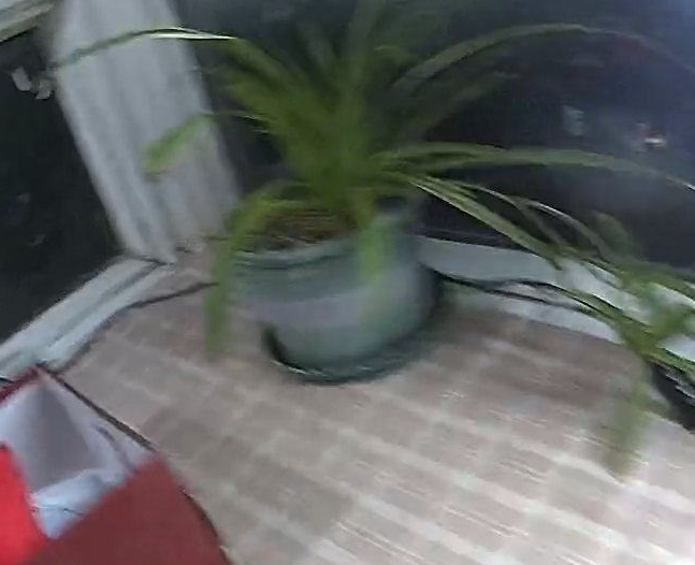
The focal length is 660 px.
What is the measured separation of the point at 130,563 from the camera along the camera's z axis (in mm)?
298

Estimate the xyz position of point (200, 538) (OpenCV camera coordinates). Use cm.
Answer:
(-8.0, 13.2, 32.8)

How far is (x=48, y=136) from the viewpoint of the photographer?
0.69 meters

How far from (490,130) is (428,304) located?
141mm

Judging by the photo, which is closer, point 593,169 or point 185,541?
point 185,541

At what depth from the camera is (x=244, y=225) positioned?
1.227 feet

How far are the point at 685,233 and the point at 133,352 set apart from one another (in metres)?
0.50

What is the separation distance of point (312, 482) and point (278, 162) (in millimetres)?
390

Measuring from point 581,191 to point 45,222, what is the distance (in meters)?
0.56

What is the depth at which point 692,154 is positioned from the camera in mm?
390

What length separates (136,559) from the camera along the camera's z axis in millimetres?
301

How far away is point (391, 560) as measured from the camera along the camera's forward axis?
0.34 meters

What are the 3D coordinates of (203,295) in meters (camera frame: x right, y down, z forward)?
(-0.149, 0.011, 0.686)

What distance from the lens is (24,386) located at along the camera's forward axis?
425 millimetres

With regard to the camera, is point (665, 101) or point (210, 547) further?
point (665, 101)

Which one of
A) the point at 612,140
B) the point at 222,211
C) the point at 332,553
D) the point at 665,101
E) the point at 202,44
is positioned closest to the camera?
the point at 332,553

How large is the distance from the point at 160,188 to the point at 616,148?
0.49 m

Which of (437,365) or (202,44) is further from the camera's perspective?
(202,44)

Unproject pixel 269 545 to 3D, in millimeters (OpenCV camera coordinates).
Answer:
(-48, 152, 367)

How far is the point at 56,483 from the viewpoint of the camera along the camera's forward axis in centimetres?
45.0

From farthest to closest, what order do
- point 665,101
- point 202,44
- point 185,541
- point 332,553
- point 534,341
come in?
point 202,44 > point 534,341 > point 665,101 > point 332,553 > point 185,541

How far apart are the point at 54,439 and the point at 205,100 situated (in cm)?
41.0

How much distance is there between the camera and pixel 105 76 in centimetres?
66.4
